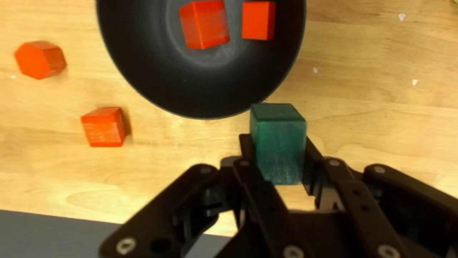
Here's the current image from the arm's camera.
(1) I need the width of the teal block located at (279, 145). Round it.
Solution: That'd be about 0.03 m.
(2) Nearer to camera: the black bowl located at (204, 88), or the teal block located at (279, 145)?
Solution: The nearer one is the teal block.
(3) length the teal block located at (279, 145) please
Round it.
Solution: Maybe 0.05 m.
